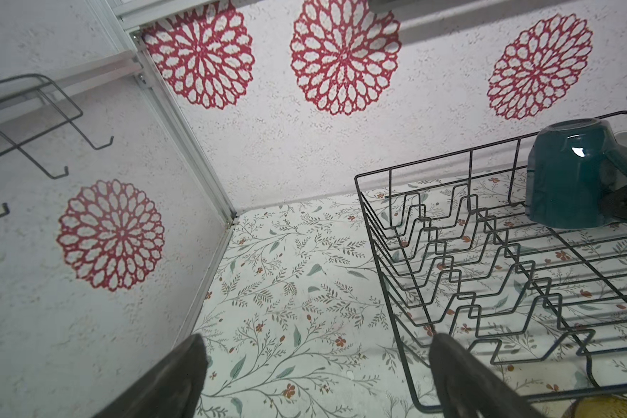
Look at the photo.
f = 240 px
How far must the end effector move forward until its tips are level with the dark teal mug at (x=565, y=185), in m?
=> roughly 0.209 metres
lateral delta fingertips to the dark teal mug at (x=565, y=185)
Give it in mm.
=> right: 293 millimetres
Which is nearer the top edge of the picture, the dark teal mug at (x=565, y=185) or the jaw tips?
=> the dark teal mug at (x=565, y=185)
